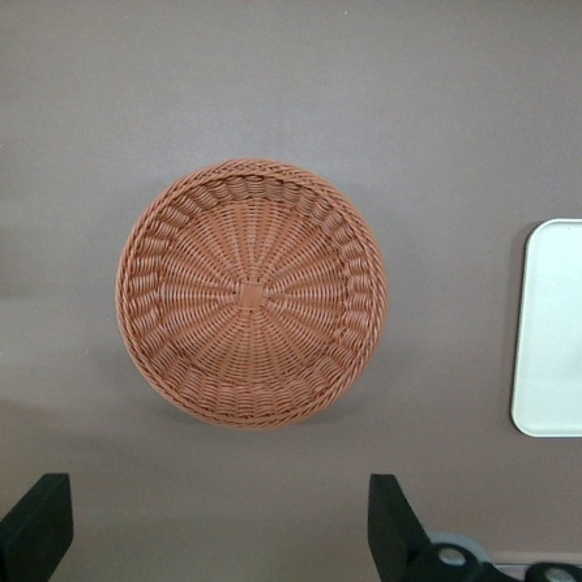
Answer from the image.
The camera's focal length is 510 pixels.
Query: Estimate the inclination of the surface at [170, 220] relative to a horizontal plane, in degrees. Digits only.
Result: 55
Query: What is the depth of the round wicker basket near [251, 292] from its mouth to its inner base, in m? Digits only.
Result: 0.044
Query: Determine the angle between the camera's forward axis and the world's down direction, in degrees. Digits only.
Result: 7
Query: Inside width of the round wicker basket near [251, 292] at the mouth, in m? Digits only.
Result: 0.275
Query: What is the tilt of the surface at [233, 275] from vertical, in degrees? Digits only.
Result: 87
